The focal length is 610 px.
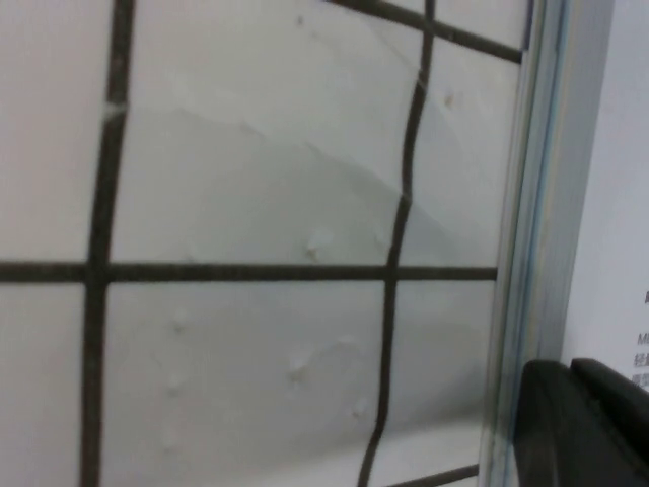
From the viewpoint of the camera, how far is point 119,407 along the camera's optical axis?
0.314ft

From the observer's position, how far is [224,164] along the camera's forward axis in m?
0.10

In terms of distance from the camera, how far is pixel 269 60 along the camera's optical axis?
0.335 feet

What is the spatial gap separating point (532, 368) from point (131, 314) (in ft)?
0.22

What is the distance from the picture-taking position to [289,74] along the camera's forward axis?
0.10 metres

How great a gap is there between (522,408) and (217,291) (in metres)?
0.06

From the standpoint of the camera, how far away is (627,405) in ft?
0.30

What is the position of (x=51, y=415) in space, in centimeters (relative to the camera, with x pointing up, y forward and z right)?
(-2.4, 9.1, -4.0)

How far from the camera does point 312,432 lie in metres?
0.12

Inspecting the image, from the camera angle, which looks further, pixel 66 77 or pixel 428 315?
pixel 428 315

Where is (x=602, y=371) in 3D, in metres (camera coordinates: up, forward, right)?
(-0.020, 0.104, 0.048)

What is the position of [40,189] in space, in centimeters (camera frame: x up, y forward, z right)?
(0.9, 8.6, -3.9)

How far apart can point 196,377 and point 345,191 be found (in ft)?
0.14

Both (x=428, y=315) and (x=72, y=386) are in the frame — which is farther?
(x=428, y=315)

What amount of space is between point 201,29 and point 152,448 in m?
0.07

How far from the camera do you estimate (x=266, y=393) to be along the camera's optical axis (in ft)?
0.36

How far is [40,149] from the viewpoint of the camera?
0.09 m

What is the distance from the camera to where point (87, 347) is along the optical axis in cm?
9.2

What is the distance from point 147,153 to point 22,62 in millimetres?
20
